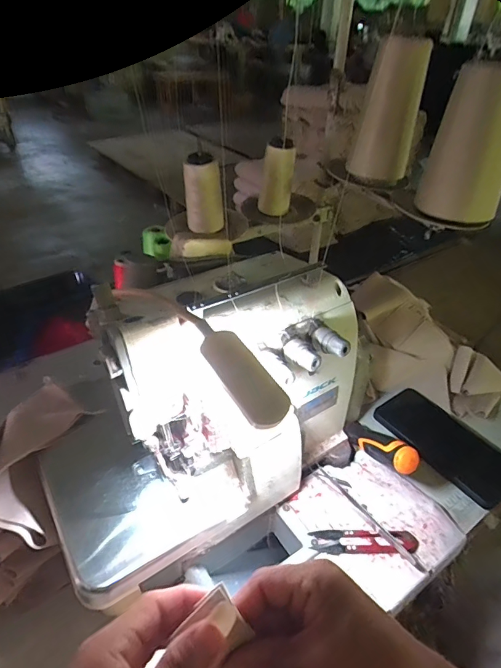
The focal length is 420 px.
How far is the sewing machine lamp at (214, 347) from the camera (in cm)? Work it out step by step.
Edges: (134, 288), (279, 424)
Actual span across the line of sight ≈ 14.7 cm
Span in the image = sqrt((279 - 134)^2 + (424 - 288)^2) = 199 px
Distance from the camera = focal length * actual span / span in the image = 420 * 14.7 / 199 = 31.0 cm
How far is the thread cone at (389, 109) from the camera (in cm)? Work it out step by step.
Edges: (411, 37), (372, 183)
Actual span across the line of sight ≈ 19.8 cm
Span in the image = sqrt((411 - 372)^2 + (183 - 37)^2) = 151 px
Distance from the camera = focal length * actual span / span in the image = 420 * 19.8 / 151 = 55.1 cm
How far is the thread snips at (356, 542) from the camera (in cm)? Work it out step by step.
Edges: (310, 542), (418, 542)
Actual span across the line of sight ≈ 10.9 cm
Span in the image = 418 - 310 = 108 px
Distance from the camera = focal length * actual span / span in the image = 420 * 10.9 / 108 = 42.4 cm
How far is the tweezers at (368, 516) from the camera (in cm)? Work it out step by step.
Edges: (314, 472), (427, 570)
Actual span across the line of sight ≈ 15.9 cm
Span in the image = sqrt((427 - 314)^2 + (570 - 472)^2) = 150 px
Distance from the camera = focal length * actual span / span in the image = 420 * 15.9 / 150 = 44.5 cm
